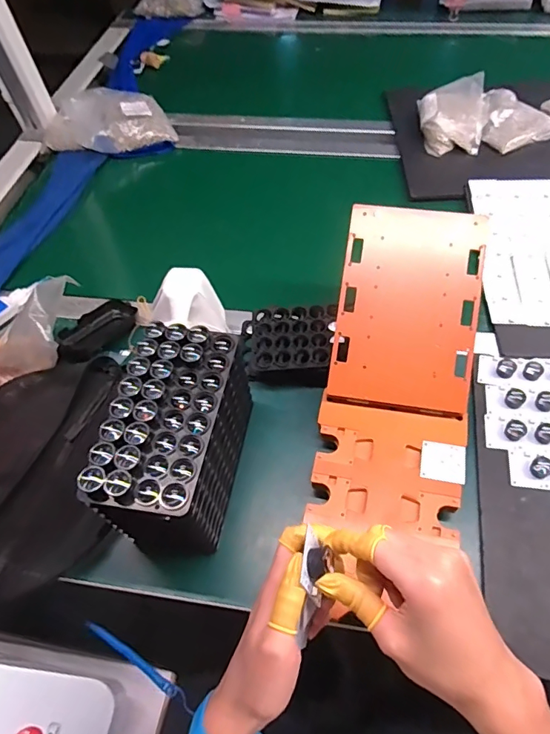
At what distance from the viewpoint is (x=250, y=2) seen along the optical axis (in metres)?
1.232

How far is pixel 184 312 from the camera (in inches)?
22.23

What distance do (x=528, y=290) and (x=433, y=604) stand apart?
538mm

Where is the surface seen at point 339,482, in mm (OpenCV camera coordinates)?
(70, 126, 503)

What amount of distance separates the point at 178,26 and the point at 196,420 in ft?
4.072

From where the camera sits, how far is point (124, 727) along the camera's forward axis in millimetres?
572

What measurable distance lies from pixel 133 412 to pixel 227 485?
14.6 cm

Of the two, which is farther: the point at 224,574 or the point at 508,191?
the point at 508,191

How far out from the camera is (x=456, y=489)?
1.583 ft

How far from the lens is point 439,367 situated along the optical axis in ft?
1.723

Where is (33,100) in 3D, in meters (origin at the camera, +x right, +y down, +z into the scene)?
(-0.479, -0.528, 0.987)

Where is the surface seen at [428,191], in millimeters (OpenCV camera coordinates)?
(268, -302, 814)

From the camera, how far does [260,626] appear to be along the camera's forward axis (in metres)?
0.315

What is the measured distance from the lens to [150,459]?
423 mm

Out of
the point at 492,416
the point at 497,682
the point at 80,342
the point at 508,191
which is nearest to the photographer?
the point at 497,682

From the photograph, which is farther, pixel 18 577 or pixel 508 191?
pixel 508 191

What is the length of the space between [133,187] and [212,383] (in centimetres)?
64.6

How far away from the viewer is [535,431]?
0.533m

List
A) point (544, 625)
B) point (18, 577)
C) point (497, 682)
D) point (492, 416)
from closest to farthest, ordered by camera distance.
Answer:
point (497, 682) → point (544, 625) → point (18, 577) → point (492, 416)

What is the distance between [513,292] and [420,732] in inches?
23.51

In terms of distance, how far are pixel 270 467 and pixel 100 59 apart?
1.146 meters

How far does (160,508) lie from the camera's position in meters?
0.397

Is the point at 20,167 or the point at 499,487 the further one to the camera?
the point at 20,167
